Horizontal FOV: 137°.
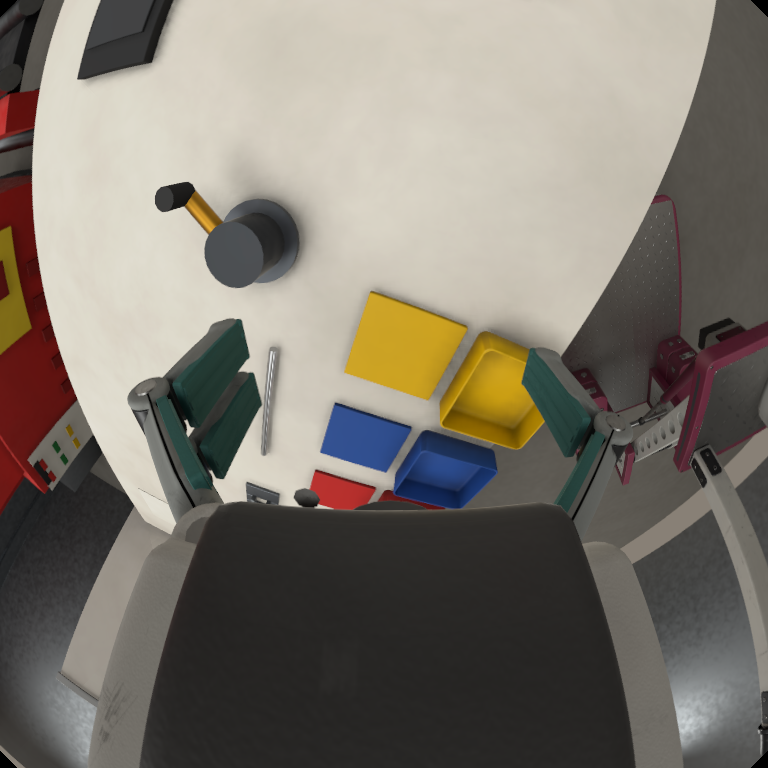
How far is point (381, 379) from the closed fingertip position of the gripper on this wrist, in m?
0.28

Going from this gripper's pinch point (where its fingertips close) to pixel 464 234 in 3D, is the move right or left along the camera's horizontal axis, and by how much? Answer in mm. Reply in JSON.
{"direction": "right", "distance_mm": 81}

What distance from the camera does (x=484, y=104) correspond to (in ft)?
0.69

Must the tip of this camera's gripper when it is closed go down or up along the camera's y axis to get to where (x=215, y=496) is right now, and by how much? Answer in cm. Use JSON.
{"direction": "down", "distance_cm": 3.2}

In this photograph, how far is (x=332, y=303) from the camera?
365mm

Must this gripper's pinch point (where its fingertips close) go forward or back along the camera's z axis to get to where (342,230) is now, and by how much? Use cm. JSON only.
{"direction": "forward", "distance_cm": 17.8}

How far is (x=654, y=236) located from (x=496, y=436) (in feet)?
2.75

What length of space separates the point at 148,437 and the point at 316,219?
0.30 metres

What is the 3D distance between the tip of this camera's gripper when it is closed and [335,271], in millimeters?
245

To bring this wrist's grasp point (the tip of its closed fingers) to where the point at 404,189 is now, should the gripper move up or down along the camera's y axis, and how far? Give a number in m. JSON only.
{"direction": "up", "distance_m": 0.185}

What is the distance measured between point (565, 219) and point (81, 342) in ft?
2.79

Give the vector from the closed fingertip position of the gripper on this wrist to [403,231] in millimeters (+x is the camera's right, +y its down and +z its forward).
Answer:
(18, -149, 172)

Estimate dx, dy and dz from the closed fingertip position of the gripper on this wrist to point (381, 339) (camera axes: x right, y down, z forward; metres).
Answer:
(-0.005, -0.044, 0.247)

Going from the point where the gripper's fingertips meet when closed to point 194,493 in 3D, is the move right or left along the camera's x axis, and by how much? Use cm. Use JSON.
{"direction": "left", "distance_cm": 4.1}

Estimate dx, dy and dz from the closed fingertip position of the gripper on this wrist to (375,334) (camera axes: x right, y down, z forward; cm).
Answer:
(-1.2, -5.0, 24.3)

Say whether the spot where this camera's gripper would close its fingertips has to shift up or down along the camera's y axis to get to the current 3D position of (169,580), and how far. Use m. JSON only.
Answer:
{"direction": "down", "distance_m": 0.037}

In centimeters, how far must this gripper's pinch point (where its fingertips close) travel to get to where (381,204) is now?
23.4

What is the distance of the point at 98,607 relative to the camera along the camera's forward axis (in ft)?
2.36

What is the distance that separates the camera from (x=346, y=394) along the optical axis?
0.45m

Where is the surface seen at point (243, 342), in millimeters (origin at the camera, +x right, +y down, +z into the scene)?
(-58, -17, 122)
